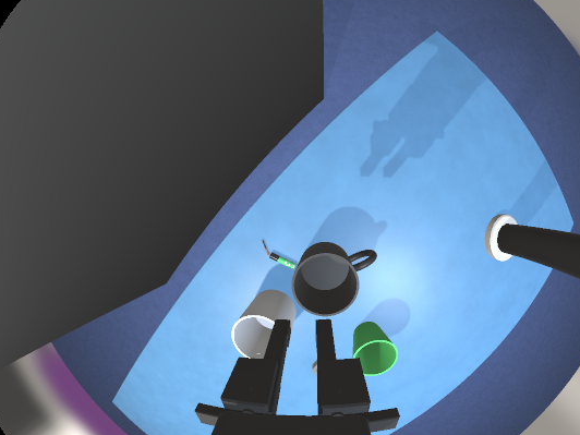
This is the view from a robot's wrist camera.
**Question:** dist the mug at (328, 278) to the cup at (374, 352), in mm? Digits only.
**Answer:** 156

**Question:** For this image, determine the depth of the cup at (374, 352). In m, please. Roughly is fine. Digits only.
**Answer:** 0.32

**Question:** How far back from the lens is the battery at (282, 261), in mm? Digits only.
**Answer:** 358

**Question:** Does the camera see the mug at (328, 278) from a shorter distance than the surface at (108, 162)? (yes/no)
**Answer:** Yes

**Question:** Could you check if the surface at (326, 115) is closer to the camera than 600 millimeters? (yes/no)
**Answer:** No

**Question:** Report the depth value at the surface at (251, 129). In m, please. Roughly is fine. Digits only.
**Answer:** 0.89

